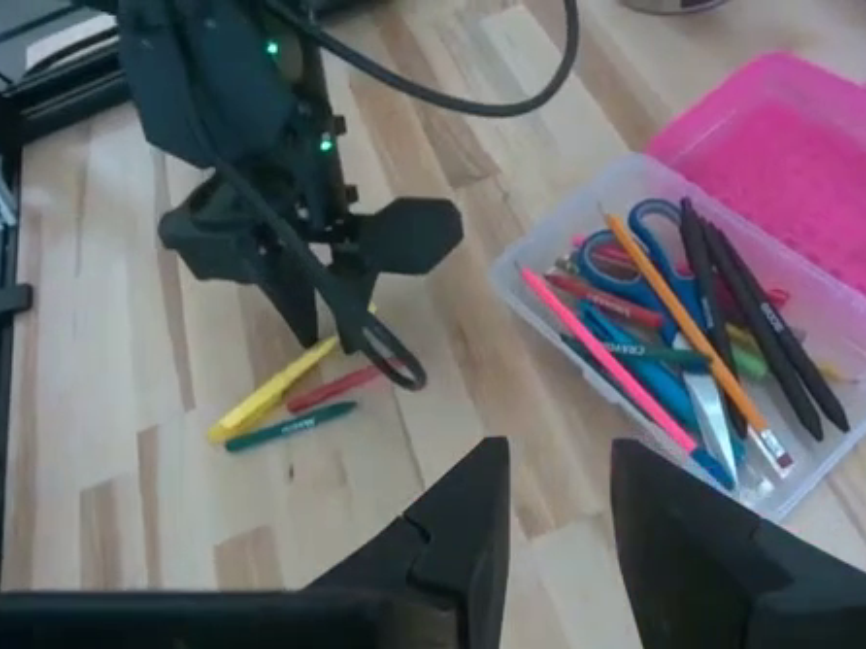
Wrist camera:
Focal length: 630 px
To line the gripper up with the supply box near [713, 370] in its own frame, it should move 11 centimeters to the right and 7 centimeters down.
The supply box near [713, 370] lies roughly 26 centimeters from the fingertips.
